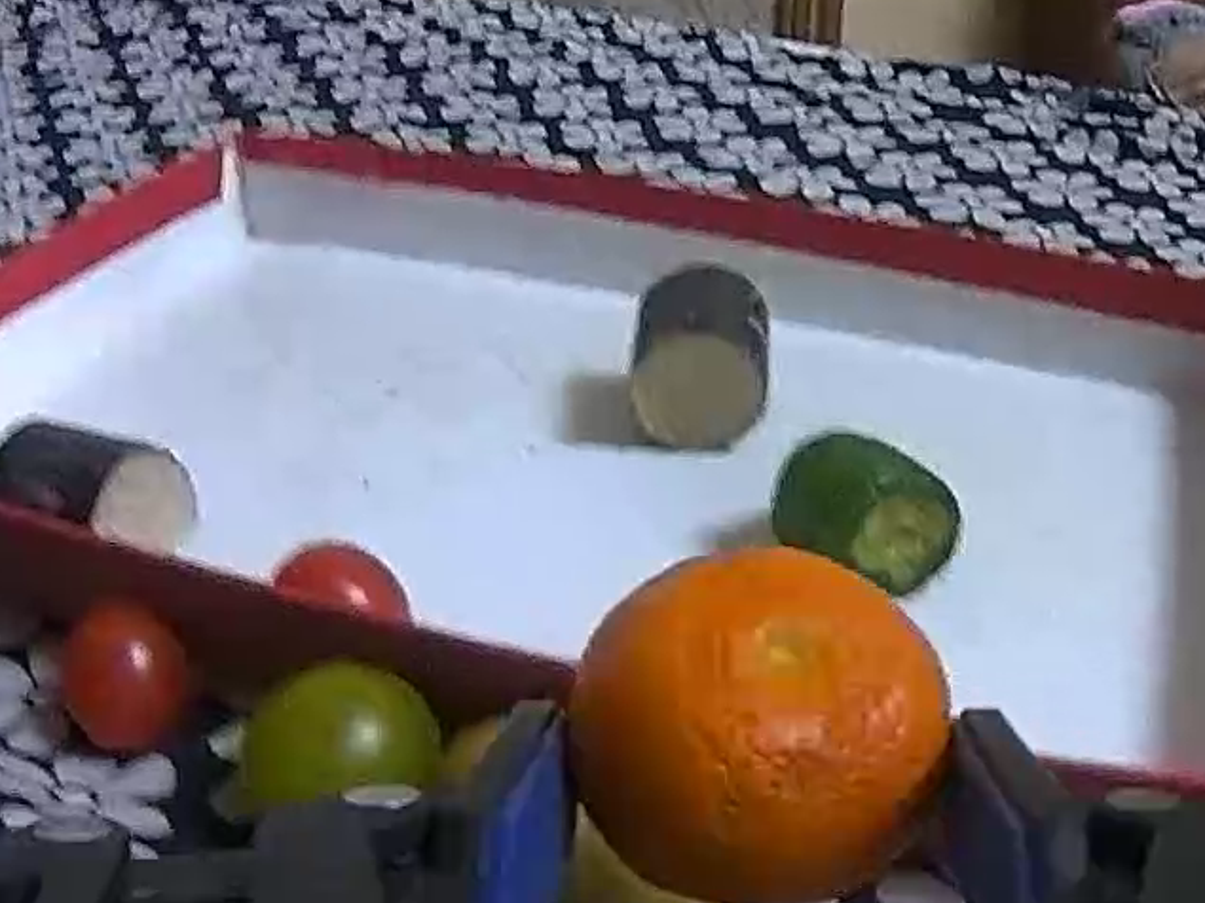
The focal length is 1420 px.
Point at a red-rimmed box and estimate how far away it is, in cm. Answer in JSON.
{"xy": [374, 350], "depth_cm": 37.7}
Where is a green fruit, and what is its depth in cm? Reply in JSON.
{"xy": [342, 727], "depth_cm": 21.5}
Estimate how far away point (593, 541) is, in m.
0.307
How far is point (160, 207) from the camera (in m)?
0.396
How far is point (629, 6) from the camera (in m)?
1.161
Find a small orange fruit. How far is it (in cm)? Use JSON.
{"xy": [754, 700], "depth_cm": 13.1}
